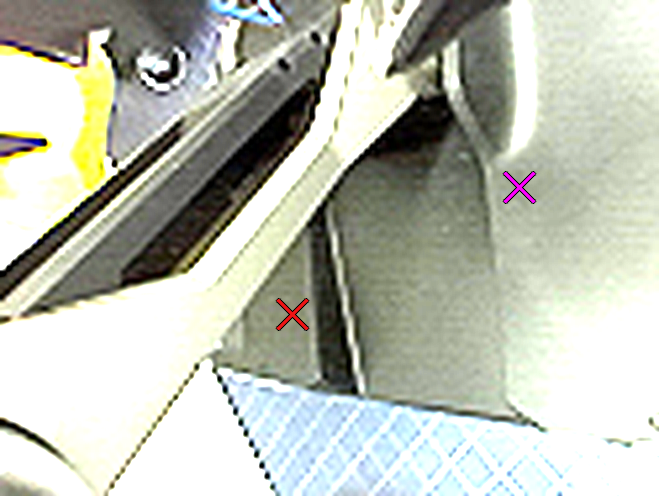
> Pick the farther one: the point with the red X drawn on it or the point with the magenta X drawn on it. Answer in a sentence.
Of the point with the red X drawn on it and the point with the magenta X drawn on it, the more remote from the camera is the point with the red X drawn on it.
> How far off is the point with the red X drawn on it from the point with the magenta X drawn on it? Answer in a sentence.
The distance of the point with the magenta X drawn on it from the point with the red X drawn on it is about 26.4 centimeters.
